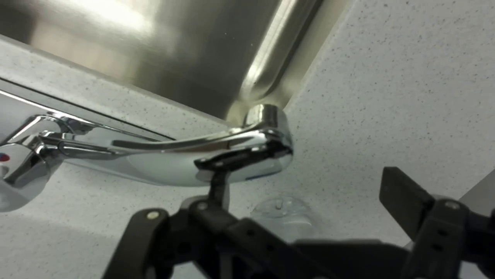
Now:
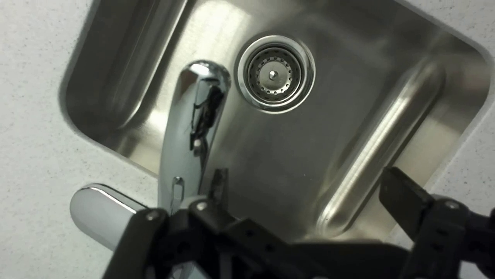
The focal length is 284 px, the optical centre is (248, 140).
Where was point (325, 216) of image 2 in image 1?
[250, 79]
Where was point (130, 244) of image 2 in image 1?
on the gripper
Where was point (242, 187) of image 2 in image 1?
[152, 54]
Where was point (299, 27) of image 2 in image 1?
out of view
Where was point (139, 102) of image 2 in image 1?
out of view
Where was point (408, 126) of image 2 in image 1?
out of view
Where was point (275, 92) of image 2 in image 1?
out of view
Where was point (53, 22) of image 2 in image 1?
out of view
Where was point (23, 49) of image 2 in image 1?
out of view
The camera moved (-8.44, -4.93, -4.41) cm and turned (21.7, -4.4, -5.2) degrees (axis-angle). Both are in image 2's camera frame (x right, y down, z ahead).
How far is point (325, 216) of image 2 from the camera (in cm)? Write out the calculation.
Match in image 1: (250, 79)
Lens distortion: small
Without the rotation = (250, 79) rotated by (-21.7, 4.4, 5.2) degrees = (273, 189)
Shift in x = 273 − 325 = -52 px
Pixels from centre = 273 − 248 = 25 px
Depth = (focal length × move right − pixels from centre × move ahead) / shift = (284 × (-8.44) − 25 × (-4.41)) / (-52) = (-2396.96 − (-110.25)) / (-52) = -2286.71 / (-52) = 44.0 cm
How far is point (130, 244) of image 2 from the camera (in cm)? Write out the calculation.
Match in image 1: it moves with the camera, so can't triangulate
Depth by eye ≈ 9.3 cm
